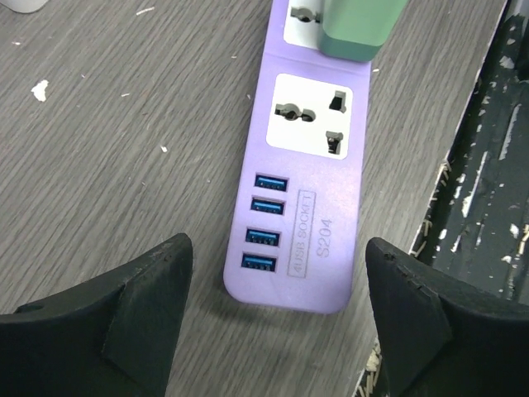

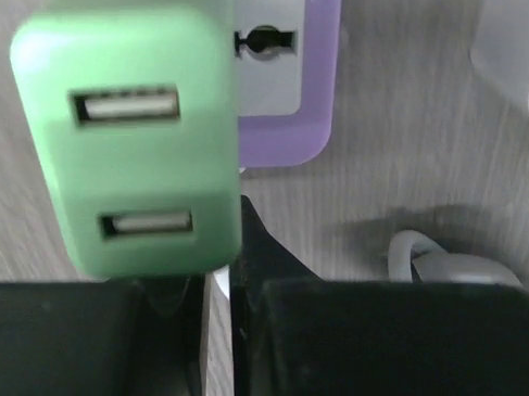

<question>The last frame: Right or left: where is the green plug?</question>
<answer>Left</answer>
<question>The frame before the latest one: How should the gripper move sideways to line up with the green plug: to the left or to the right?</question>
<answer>Right</answer>
